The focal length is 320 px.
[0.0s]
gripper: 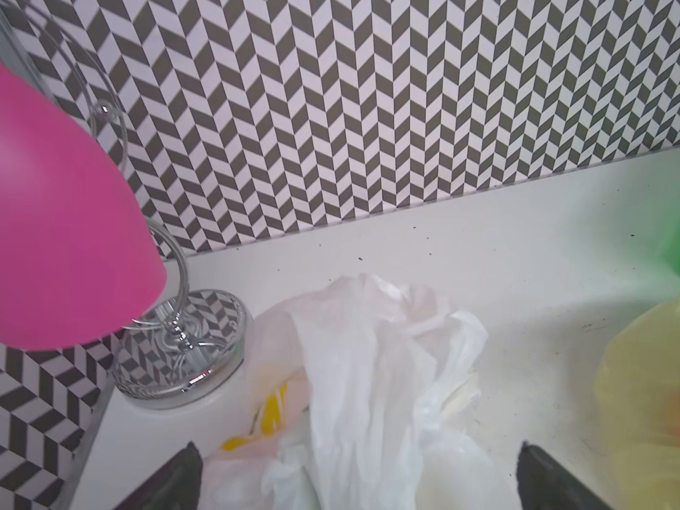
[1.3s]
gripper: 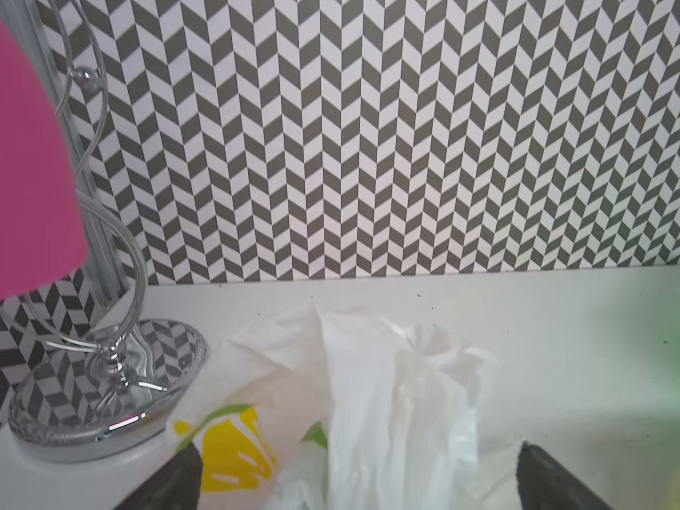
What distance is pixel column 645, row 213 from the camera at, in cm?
51.5 centimetres
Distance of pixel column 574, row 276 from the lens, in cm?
48.9 centimetres
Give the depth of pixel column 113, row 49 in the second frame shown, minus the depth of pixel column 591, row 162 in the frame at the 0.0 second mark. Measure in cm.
-20.2 centimetres
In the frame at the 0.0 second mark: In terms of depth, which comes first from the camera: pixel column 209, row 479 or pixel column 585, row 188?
pixel column 209, row 479
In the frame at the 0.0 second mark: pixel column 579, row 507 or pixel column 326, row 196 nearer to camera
pixel column 579, row 507
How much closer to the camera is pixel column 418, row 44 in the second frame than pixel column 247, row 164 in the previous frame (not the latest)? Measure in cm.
7.4 centimetres
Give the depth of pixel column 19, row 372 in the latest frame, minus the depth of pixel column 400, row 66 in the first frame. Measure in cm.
-15.4 centimetres
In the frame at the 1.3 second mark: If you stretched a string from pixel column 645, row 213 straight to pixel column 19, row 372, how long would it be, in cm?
83.7 centimetres
